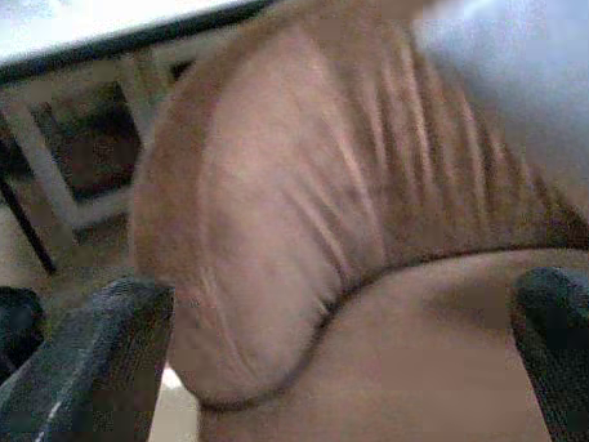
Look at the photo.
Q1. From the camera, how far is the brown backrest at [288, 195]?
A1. 58.2cm

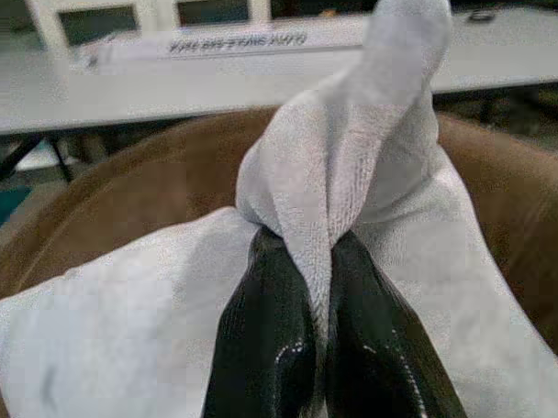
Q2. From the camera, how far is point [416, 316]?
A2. 6.6cm

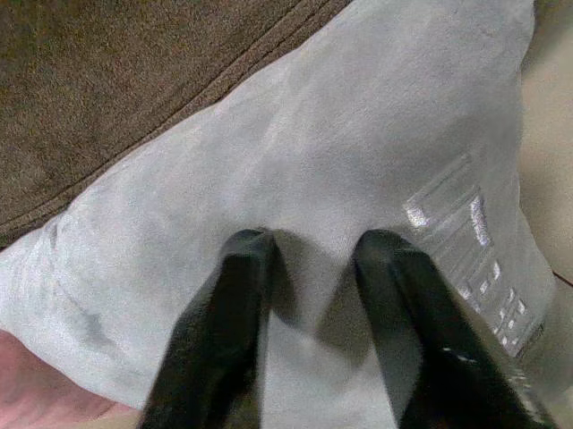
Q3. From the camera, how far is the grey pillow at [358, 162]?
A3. 9.7cm

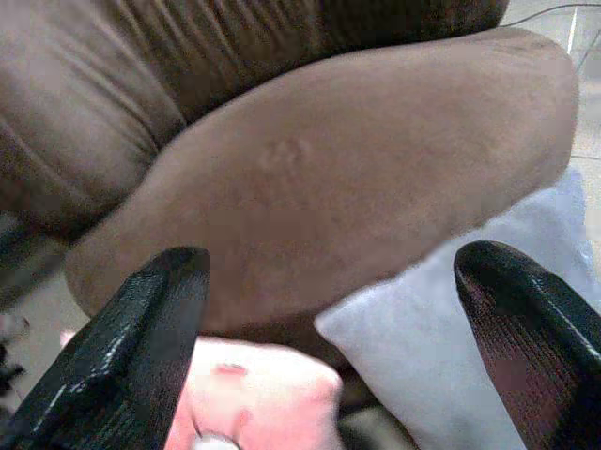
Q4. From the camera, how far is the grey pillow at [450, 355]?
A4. 29.6cm

